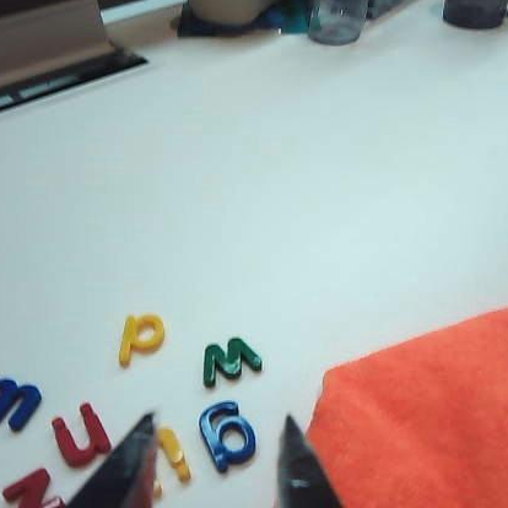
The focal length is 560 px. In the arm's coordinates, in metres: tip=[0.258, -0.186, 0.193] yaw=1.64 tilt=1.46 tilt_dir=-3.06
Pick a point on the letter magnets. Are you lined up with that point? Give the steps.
Letter magnets: at (140, 335)
Going straight down, the gripper lands: below the picture
Error right in the picture ~ -0.081 m
Error up in the picture ~ 0.163 m
Picture right, in the arm's axes = (cos(yaw), sin(yaw)) = (cos(1.64), sin(1.64)) = (-0.069, 0.998)
Picture up, in the arm's axes = (-sin(yaw), cos(yaw)) = (-0.998, -0.069)
Move = error right * picture right + error up * picture up = -0.081 * (-0.069, 0.998) + 0.163 * (-0.998, -0.069) = (-0.157, -0.092) m
Goal = tip + move = (0.258, -0.186) + (-0.157, -0.092) = (0.101, -0.278) m
Distance to move = sqrt((-0.157)**2 + (-0.092)**2) = 0.182 m
Lined up (within 0.02 m)? 0.182 >= 0.02, so no
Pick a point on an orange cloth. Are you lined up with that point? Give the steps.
Orange cloth: at (482, 410)
Going straight down, the gripper lands: below the picture
Error right in the picture ~ 0.093 m
Error up in the picture ~ 0.105 m
Picture right, in the arm's axes = (cos(yaw), sin(yaw)) = (cos(1.64), sin(1.64)) = (-0.069, 0.998)
Picture up, in the arm's axes = (-sin(yaw), cos(yaw)) = (-0.998, -0.069)
Move = error right * picture right + error up * picture up = 0.093 * (-0.069, 0.998) + 0.105 * (-0.998, -0.069) = (-0.111, 0.086) m
Goal = tip + move = (0.258, -0.186) + (-0.111, 0.086) = (0.147, -0.100) m
Distance to move = sqrt((-0.111)**2 + 0.086**2) = 0.140 m
Lined up (within 0.02 m)? 0.140 >= 0.02, so no
